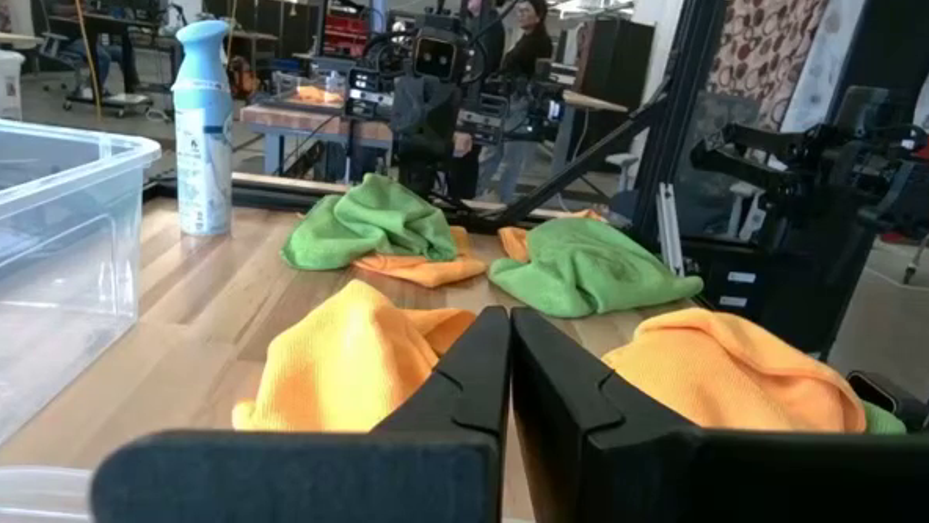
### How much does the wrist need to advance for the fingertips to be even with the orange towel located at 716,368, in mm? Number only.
213

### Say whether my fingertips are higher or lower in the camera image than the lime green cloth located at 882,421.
Higher.

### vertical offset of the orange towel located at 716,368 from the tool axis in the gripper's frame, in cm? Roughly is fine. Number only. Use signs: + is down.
15

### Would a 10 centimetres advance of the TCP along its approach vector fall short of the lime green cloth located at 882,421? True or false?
True.

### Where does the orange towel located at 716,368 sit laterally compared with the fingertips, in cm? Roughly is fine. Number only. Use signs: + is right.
17

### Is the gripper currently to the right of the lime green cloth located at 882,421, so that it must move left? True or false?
False.

